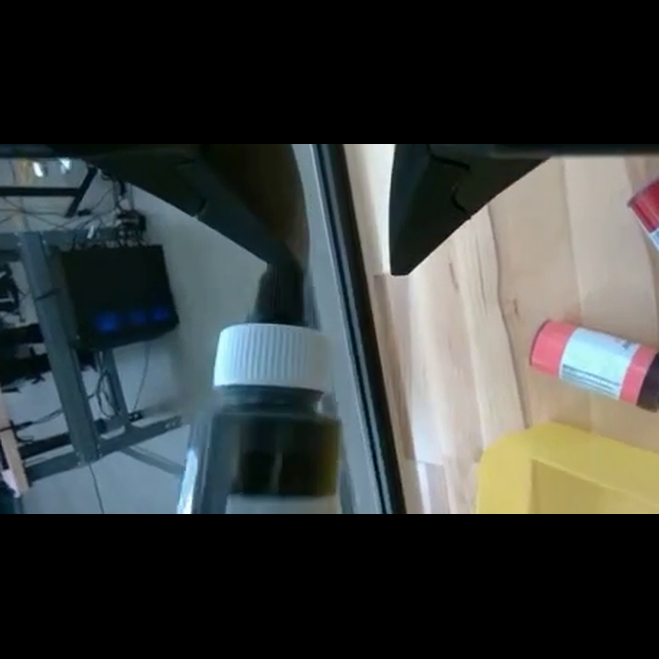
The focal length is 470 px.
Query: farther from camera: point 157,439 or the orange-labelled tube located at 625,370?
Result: point 157,439
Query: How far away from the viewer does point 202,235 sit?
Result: ~7.5 ft
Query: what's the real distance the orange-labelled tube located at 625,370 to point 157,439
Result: ~10.8 ft
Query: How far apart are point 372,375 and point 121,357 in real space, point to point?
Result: ~10.6 ft
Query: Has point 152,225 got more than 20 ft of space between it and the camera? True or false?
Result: false
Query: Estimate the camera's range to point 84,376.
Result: ~9.5 ft
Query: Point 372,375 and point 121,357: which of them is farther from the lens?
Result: point 121,357
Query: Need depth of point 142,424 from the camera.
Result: ~10.3 ft
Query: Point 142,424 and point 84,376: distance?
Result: ~1.6 ft
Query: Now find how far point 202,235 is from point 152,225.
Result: ~1.7 ft
